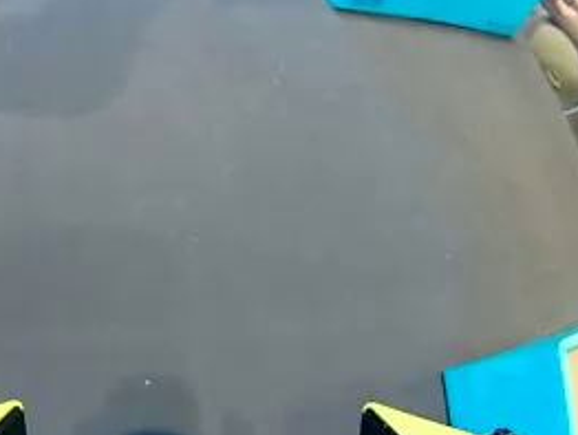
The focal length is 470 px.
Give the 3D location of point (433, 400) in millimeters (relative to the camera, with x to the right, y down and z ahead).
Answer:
(129, 151, 363)

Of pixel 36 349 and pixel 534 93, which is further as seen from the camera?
pixel 534 93

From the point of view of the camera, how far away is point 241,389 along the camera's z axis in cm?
32.6

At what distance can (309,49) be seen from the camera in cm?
47.7

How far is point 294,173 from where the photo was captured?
1.344 feet

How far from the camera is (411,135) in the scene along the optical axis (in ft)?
1.530

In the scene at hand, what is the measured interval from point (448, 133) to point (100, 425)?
43.6 cm

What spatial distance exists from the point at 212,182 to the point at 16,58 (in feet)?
0.786

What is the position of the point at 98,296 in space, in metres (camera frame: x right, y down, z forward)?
(-0.141, 0.059, 0.323)

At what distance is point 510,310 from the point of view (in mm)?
421

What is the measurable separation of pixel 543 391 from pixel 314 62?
0.371 m

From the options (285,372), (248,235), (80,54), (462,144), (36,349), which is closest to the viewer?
(36,349)

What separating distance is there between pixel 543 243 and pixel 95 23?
536 millimetres

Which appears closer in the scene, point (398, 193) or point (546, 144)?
point (398, 193)

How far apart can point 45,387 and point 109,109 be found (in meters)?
0.245

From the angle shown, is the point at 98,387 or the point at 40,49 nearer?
the point at 98,387

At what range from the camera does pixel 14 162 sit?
34.4 centimetres

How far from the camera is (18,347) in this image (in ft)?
0.952

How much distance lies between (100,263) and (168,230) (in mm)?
60

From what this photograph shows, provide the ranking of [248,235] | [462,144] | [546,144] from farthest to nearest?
[546,144], [462,144], [248,235]

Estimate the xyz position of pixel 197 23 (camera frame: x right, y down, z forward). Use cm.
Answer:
(-8.9, -20.6, 45.5)

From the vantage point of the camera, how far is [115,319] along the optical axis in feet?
1.050

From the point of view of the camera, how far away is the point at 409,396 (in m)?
0.359
